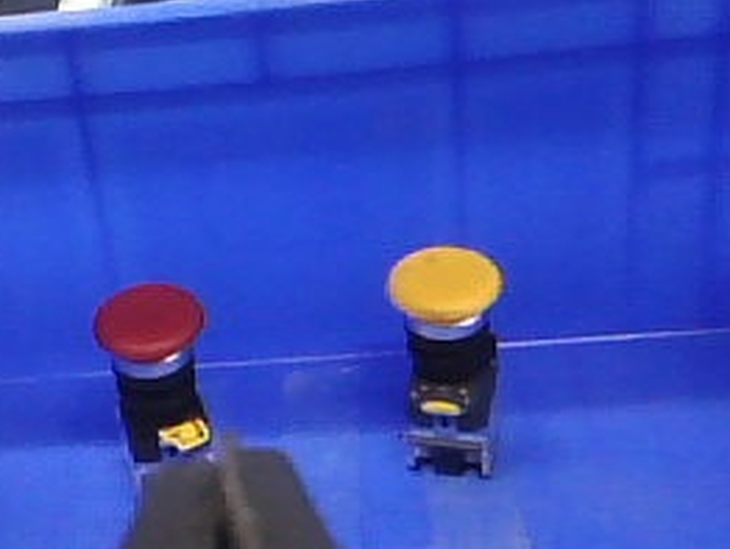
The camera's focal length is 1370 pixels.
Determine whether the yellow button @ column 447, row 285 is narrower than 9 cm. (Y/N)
Y
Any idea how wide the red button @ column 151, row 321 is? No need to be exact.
4 cm
